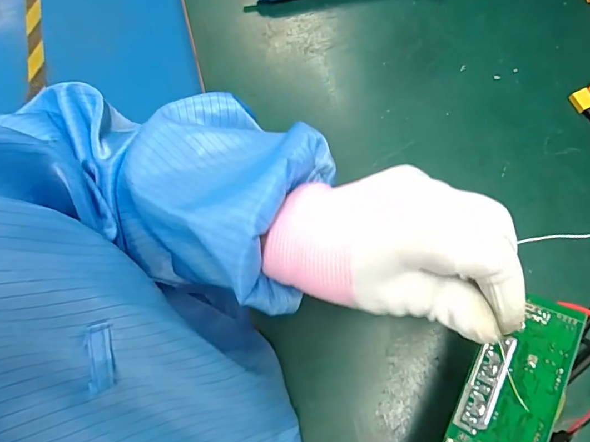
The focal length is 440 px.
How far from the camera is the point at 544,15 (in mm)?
365

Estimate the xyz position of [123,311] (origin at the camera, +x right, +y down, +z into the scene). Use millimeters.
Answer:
(-86, 45, 237)

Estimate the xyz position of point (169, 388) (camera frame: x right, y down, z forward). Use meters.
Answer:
(-0.063, 0.085, 0.242)

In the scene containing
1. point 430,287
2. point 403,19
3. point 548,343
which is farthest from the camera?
point 403,19

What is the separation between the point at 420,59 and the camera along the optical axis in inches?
14.59

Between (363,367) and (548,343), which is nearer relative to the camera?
(548,343)

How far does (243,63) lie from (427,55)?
168mm

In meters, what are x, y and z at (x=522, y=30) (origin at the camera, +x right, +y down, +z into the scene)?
(0.205, -0.172, 0.363)

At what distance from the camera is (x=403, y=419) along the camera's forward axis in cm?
30.4

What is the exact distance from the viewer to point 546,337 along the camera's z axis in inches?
8.96

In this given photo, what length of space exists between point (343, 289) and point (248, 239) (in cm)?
5.1

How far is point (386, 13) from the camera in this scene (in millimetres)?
386

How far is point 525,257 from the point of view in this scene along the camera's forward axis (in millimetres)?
316

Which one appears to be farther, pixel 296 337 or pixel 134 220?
pixel 296 337

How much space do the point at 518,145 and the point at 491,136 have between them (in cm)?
2.2

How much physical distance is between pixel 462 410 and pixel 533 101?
0.257m

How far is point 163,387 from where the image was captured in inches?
9.48

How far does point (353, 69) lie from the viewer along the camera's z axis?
0.378 m

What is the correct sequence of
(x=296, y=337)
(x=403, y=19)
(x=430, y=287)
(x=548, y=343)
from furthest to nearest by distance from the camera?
1. (x=403, y=19)
2. (x=296, y=337)
3. (x=548, y=343)
4. (x=430, y=287)

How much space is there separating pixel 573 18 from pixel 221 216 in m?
0.375

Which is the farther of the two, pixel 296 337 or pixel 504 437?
pixel 296 337

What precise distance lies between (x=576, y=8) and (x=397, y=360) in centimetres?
35.2

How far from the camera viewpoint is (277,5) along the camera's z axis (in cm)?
40.8
